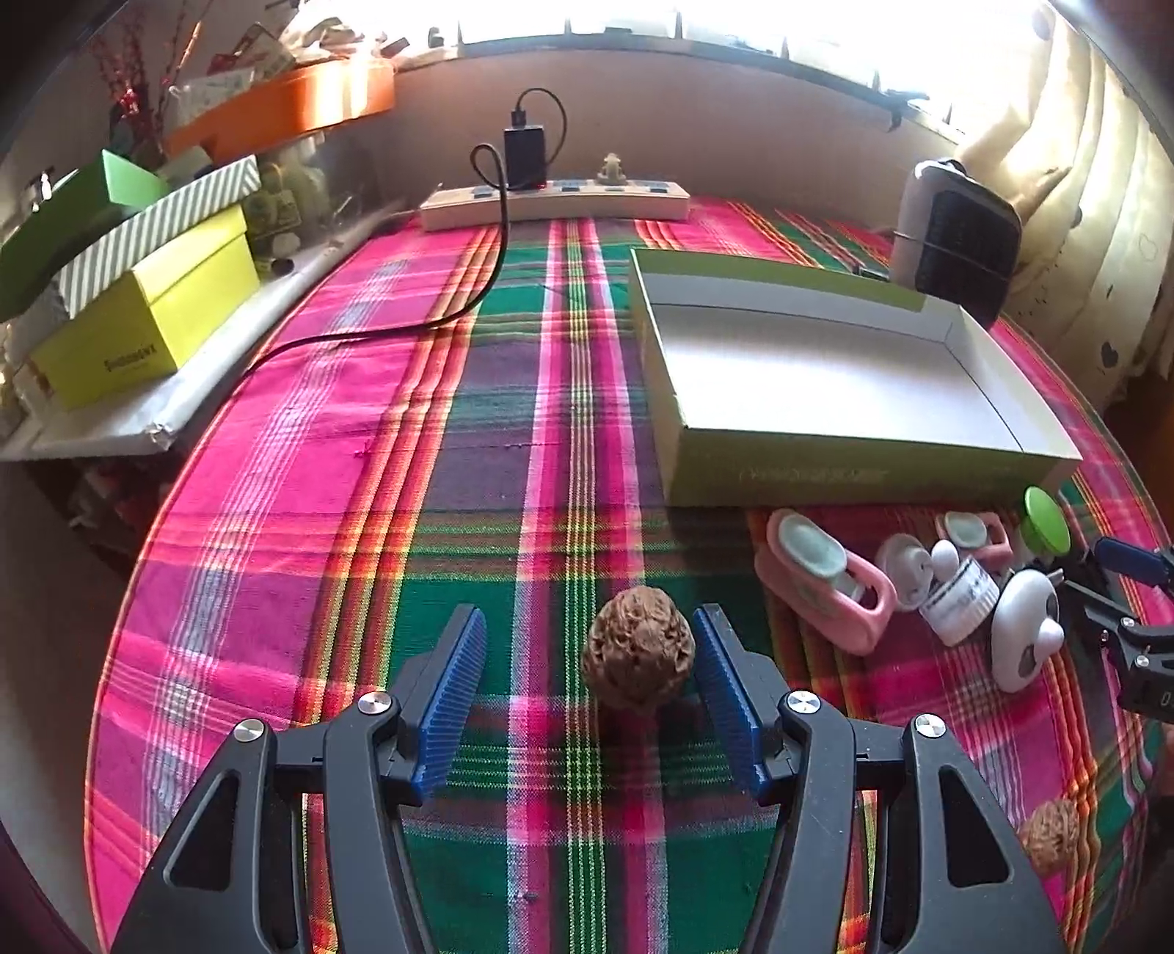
I'm about to grab the walnut. How wide is it? Roughly is fine.
3 centimetres
farther from camera: the open green box or the walnut?
A. the open green box
B. the walnut
A
Can you tell how far the table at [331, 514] is from the camera?
A. 56 centimetres
B. 15 centimetres
C. 29 centimetres
B
